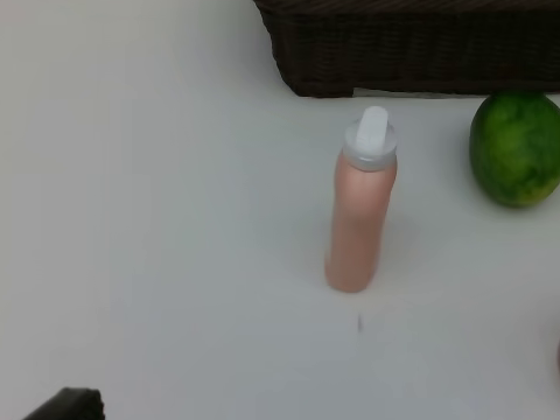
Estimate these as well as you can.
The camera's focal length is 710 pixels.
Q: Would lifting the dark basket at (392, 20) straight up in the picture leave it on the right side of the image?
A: Yes
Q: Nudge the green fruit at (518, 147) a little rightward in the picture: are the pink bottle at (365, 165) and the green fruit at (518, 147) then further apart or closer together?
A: Further apart
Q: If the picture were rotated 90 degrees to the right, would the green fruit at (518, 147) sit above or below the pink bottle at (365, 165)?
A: Below
